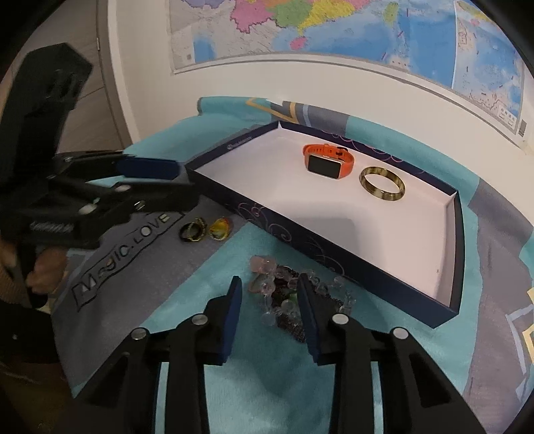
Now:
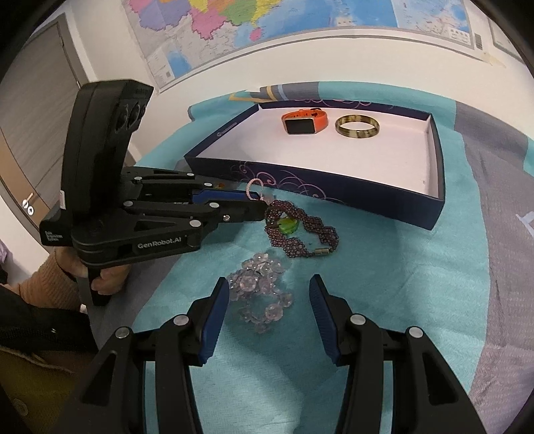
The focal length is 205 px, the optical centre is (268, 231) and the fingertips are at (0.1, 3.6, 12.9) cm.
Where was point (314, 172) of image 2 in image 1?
[335, 246]
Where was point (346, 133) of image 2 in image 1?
[372, 190]
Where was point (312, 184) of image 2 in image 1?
[333, 258]
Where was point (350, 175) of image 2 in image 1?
[369, 260]
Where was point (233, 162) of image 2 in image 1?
[243, 198]
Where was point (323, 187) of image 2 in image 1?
[343, 264]
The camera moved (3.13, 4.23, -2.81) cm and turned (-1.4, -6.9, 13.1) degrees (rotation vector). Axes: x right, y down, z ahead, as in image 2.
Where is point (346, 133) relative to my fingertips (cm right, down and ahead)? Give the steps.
Same point in image 1: (372, 190)
Lens distortion: noticeable, but triangulation still works here
With the camera's turn undone = (372, 190) rotated by (1.4, 6.9, -13.1) degrees = (392, 154)
Shift in x = 392 - 346 = 46 px
Pixels from centre = 392 - 268 = 124 px
Depth = (focal length * move right - pixels from centre * move ahead) / shift = (205 * 3.13 - 124 * (-2.81)) / 46 = (641.65 - (-348.44)) / 46 = 990.09 / 46 = 21.5 cm
Right of the camera ~ 9.6 cm
Down from the camera ~ -11.9 cm
From the fingertips = (right, down, depth) - fingertips = (9.6, -11.9, 21.5) - (0.1, 3.6, 12.9) = (9.5, -15.5, 8.6) cm
Would closing now pinch that exact spot? no
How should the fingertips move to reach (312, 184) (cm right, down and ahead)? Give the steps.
Same point in image 1: (333, 258)
Lens distortion: small
With the camera's turn undone = (333, 258) rotated by (1.4, 6.9, -13.1) degrees = (365, 235)
Shift in x = 365 - 312 = 53 px
Pixels from centre = 365 - 268 = 97 px
Depth = (focal length * move right - pixels from centre * move ahead) / shift = (205 * 3.13 - 97 * (-2.81)) / 53 = (641.65 - (-272.57)) / 53 = 914.22 / 53 = 17.2 cm
Right of the camera ~ 3.9 cm
Down from the camera ~ -4.1 cm
From the fingertips = (right, down, depth) - fingertips = (3.9, -4.1, 17.2) - (0.1, 3.6, 12.9) = (3.8, -7.7, 4.3) cm
Would closing now pinch that exact spot? no
